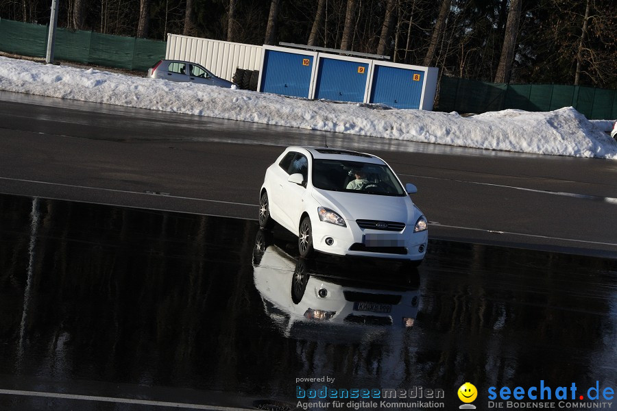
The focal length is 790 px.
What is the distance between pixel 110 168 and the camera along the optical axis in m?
16.4

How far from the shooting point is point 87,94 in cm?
3067

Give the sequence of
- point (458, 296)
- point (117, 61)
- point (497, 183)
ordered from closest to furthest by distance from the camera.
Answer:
point (458, 296), point (497, 183), point (117, 61)

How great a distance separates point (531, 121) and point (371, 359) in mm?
27579

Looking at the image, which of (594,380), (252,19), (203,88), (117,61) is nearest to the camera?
(594,380)

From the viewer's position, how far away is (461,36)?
63.5 m

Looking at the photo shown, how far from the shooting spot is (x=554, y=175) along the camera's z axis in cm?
2336

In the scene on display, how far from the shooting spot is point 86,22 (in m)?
73.4

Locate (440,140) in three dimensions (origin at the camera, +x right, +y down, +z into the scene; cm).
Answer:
(504, -248, 3020)

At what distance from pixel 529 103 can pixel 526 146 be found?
56.2 ft

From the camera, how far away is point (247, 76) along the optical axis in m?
41.7

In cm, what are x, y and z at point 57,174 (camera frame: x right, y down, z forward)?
(-483, -60, 1519)

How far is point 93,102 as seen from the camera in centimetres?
3030

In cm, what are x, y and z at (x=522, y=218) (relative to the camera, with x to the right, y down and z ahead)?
(428, 25, 1577)

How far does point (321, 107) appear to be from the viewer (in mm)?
31906

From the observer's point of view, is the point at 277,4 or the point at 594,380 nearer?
the point at 594,380

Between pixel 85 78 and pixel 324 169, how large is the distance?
22.5m

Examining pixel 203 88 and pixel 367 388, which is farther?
pixel 203 88

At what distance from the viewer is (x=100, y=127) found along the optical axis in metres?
22.5

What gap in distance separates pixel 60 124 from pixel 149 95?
31.3ft

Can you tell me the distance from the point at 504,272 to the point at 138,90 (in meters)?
23.2

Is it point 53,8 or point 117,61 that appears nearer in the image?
point 53,8

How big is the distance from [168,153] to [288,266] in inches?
385
